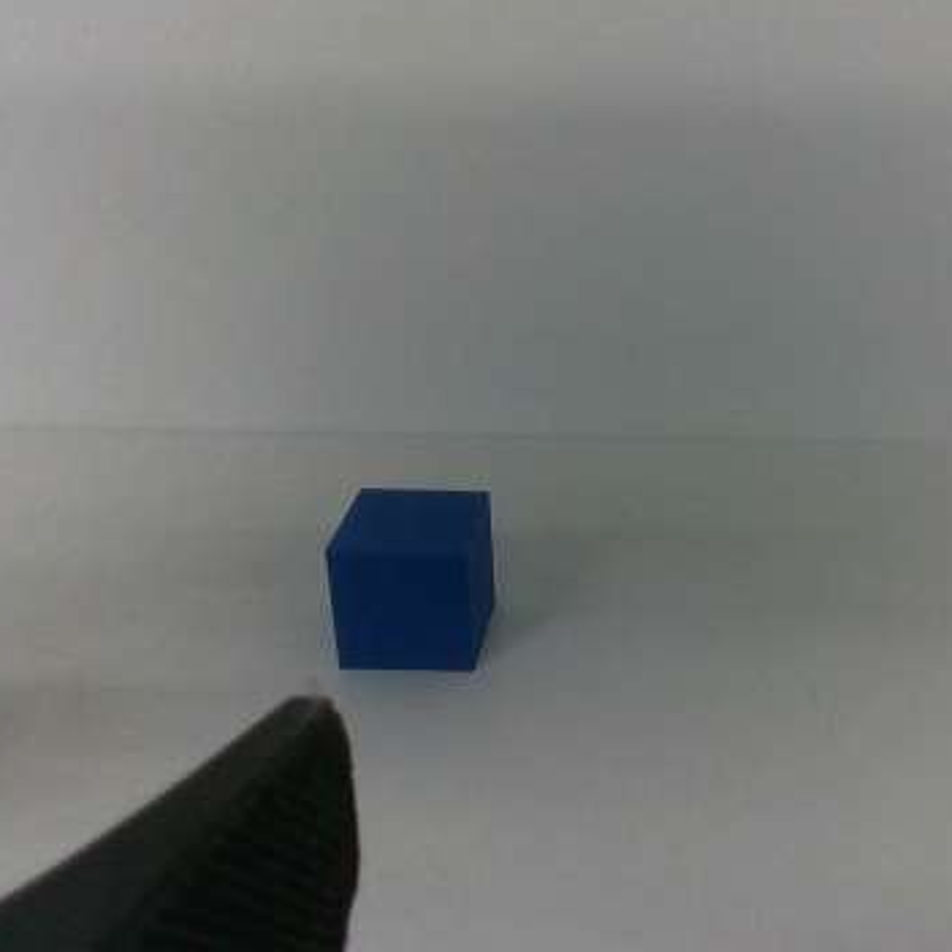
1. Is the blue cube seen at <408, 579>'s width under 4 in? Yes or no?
Yes
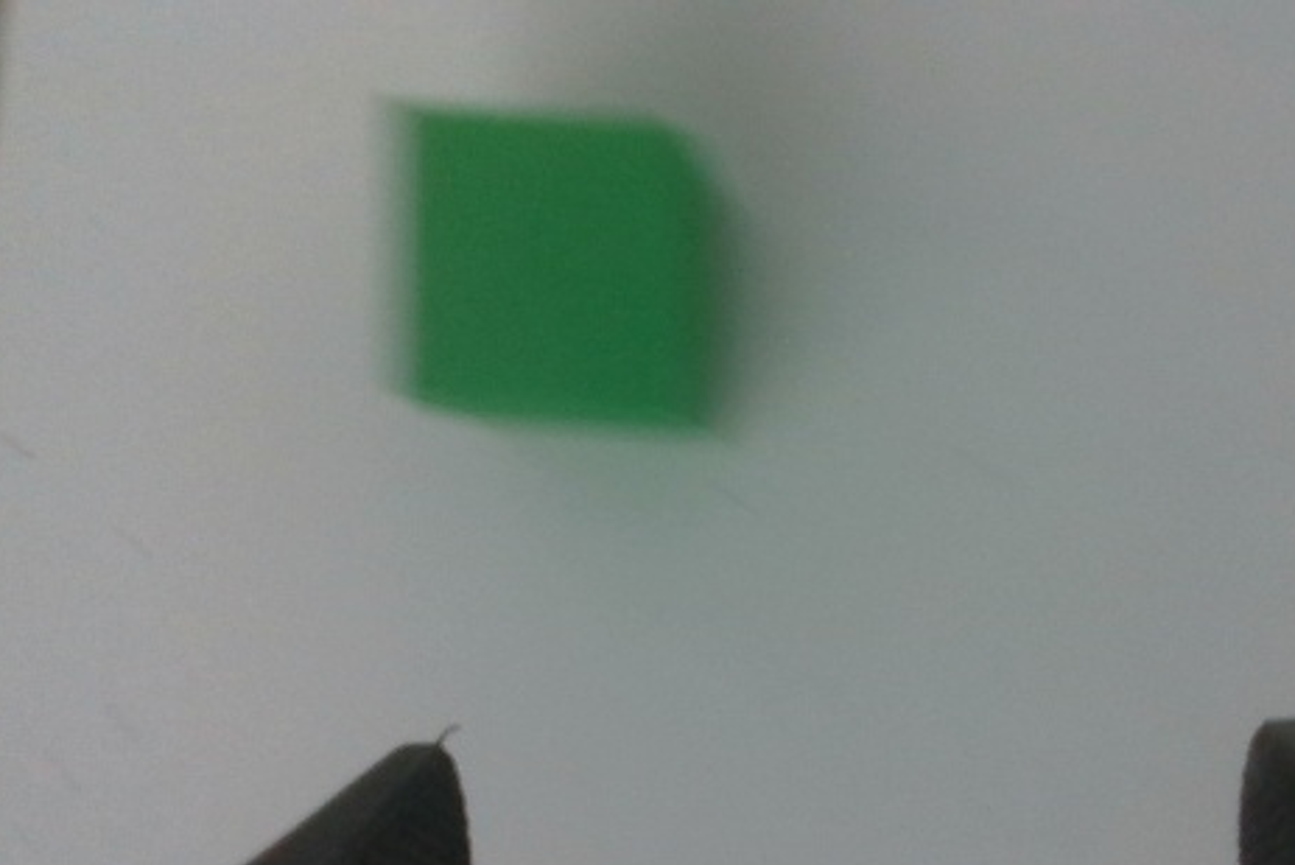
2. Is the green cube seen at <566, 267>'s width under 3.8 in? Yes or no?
Yes
